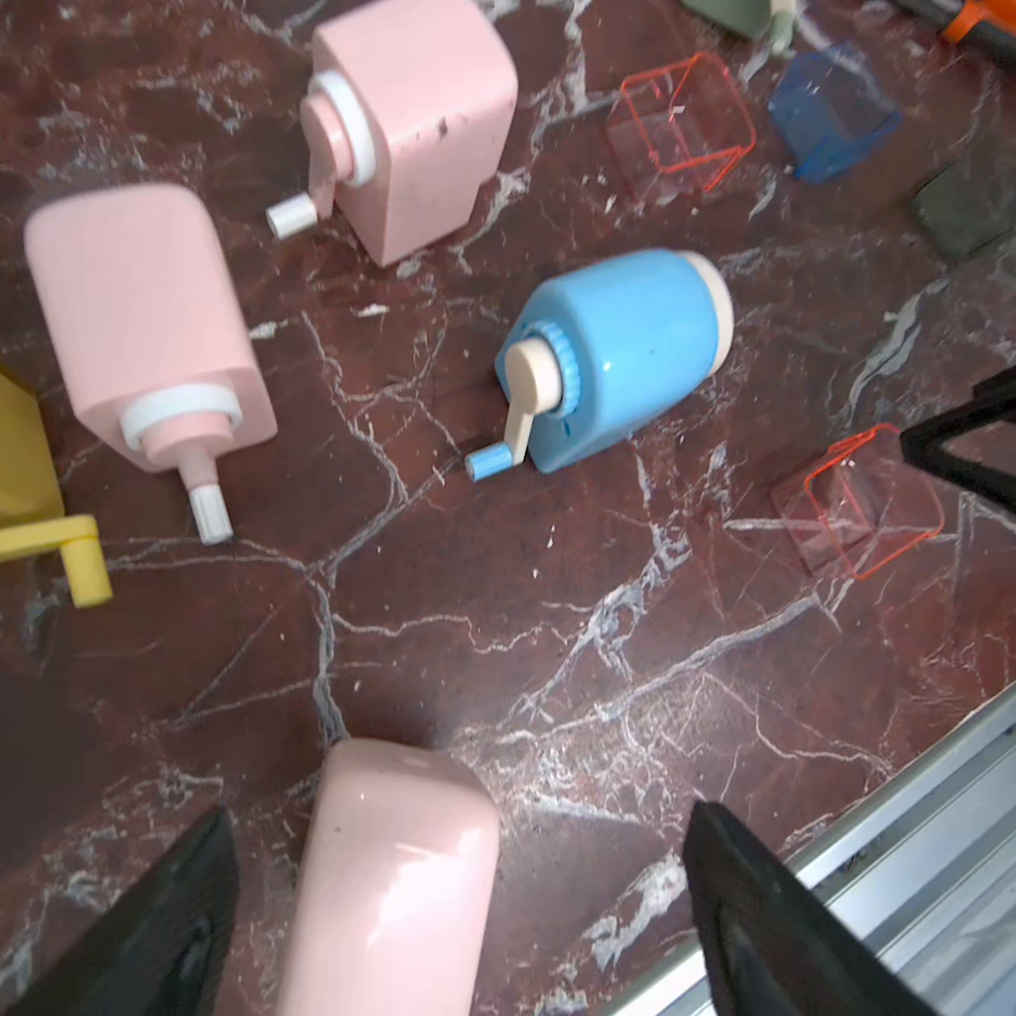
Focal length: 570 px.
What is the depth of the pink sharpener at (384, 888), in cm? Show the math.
True size ~ 5.3 cm
Edge pixels: (300, 872), (489, 908)
Size in the image = sqrt((489 - 300)**2 + (908 - 872)**2) = 192 px
Depth = focal length * true size / size in the image = 570 * 5.3 / 192 = 15.7 cm
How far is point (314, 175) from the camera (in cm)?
23.8
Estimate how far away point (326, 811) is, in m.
0.158
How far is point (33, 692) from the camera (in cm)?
21.2
